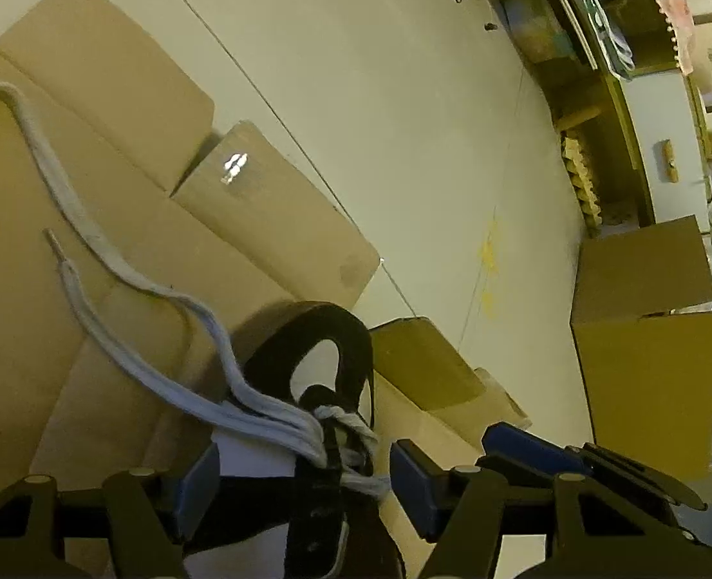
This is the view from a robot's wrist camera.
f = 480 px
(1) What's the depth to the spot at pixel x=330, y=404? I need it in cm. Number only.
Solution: 23.1
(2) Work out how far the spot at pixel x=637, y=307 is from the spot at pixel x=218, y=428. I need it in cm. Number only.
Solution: 91.4
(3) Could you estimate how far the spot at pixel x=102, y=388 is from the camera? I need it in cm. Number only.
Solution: 19.5
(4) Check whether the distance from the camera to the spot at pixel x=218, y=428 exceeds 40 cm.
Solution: No.
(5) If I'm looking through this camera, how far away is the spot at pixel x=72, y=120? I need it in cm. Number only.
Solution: 19.5
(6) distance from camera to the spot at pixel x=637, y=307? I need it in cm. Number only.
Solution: 85.7
